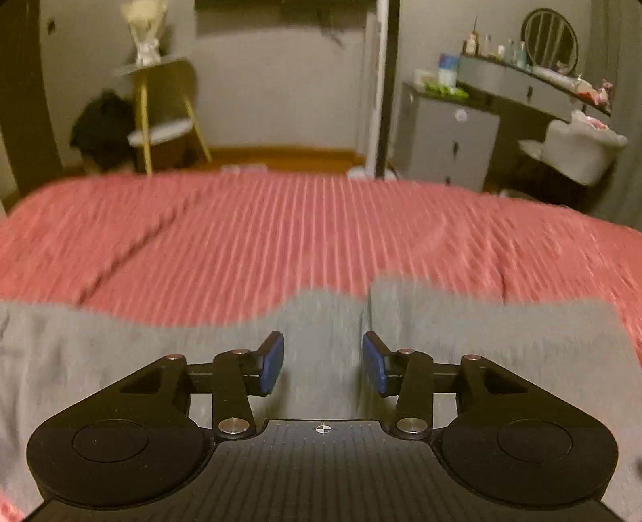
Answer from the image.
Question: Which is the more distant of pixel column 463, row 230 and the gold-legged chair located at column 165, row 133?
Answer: The farther one is the gold-legged chair located at column 165, row 133.

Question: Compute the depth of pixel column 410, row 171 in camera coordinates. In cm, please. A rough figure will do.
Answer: It's 138cm away.

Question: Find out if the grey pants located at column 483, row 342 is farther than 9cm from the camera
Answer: Yes

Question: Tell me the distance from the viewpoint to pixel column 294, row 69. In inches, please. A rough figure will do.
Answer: Maybe 59in.

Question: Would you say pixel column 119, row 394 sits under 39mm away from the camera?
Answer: No

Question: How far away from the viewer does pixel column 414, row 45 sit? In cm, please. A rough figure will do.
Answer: Around 125cm.

